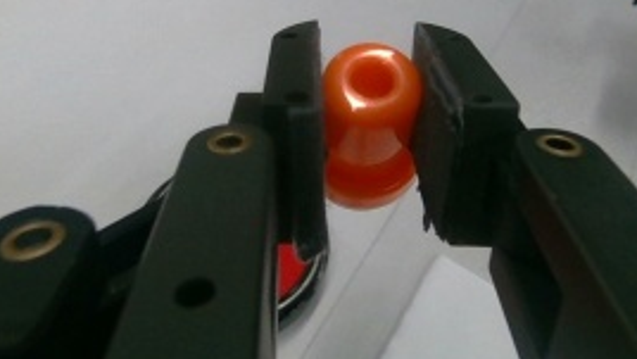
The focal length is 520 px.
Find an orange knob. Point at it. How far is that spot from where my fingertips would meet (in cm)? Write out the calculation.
Where the fingertips would meet: pixel (353, 94), depth ≈ 10.8 cm
Orange knob: pixel (369, 74), depth ≈ 9.3 cm
Ahead = object depth − fingertip depth = 9.3 − 10.8 = -1.5 cm
Right of the fingertips ≈ 0.2 cm
Down from the fingertips ≈ -0.3 cm
Straight-line distance = √(ahead² + right² + down²) = √((-1.5)² + 0.2² + (-0.3)²) = 1.5 cm
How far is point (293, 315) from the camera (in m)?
0.179
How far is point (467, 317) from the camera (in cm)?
19.3
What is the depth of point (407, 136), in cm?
9.8
